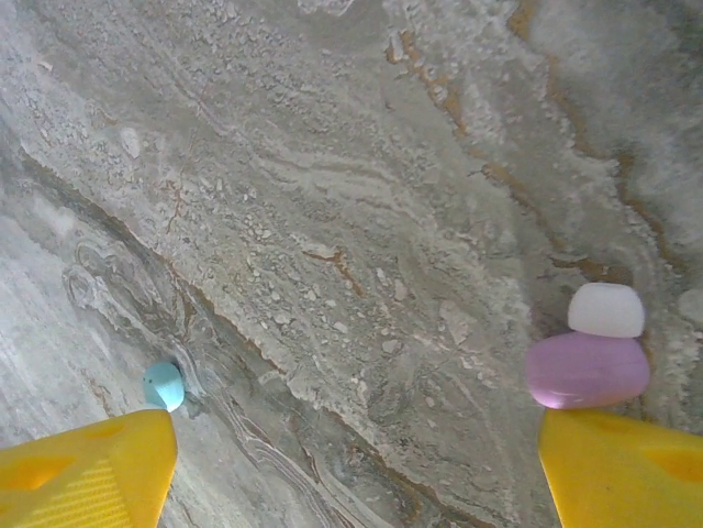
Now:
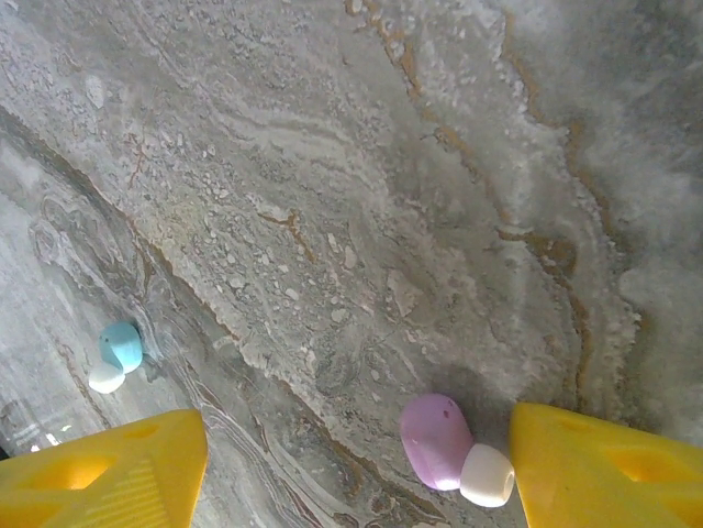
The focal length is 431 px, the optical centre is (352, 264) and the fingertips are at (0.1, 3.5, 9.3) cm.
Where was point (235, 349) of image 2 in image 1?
[282, 383]
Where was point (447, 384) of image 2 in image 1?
[505, 407]
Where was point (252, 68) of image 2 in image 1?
[292, 115]
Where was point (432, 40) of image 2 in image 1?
[476, 83]
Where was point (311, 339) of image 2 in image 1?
[362, 370]
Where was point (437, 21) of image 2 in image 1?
[480, 66]
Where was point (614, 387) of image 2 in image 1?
[680, 404]
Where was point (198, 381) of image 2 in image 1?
[243, 415]
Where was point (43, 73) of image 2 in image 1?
[77, 127]
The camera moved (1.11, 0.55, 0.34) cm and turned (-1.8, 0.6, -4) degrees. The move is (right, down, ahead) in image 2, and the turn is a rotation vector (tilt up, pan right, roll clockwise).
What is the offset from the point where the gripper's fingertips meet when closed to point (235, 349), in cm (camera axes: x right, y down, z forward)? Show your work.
Match in image 1: (282, 383)
Lens distortion: small
Corrected for the turn = (282, 383) rotated by (1.8, -0.6, 4) degrees = (270, 363)
Parallax in x = 270 - 235 = 35 px
Pixels from centre = 270 - 352 = -82 px
Depth = (focal length * move right - pixels from centre * move ahead) / parallax = (431 * 1.11 - (-82) * 0.34) / 35 = (478.41 - (-27.88)) / 35 = 506.29 / 35 = 14.5 cm
Right of the camera = (x - centre x) * depth / focal length = (235 - 352) * 14.5 / 431 = -3.9 cm
Down from the camera = (y - centre y) * depth / focal length = (349 - 264) * 14.5 / 431 = 2.9 cm
Offset = (right, down, depth) - fingertips = (-3.9, 2.9, 14.5) - (0.1, 3.5, 9.3) = (-4.0, -0.6, 5.2) cm
Would the fingertips close on that exact spot? no
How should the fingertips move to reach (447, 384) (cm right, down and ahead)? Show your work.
Match in image 1: (505, 407)
Lens distortion: small
Corrected for the turn = (505, 407) rotated by (1.8, -0.6, 4) degrees = (489, 402)
Parallax in x = 489 - 447 = 42 px
Pixels from centre = 489 - 352 = 137 px
Depth = (focal length * move right - pixels from centre * move ahead) / parallax = (431 * 1.11 - 137 * 0.34) / 42 = (478.41 - 46.58) / 42 = 431.83 / 42 = 10.3 cm
Right of the camera = (x - centre x) * depth / focal length = (447 - 352) * 10.3 / 431 = 2.3 cm
Down from the camera = (y - centre y) * depth / focal length = (384 - 264) * 10.3 / 431 = 2.9 cm
Offset = (right, down, depth) - fingertips = (2.3, 2.9, 10.3) - (0.1, 3.5, 9.3) = (2.2, -0.6, 1.0) cm
Would the fingertips close on that exact spot? maybe
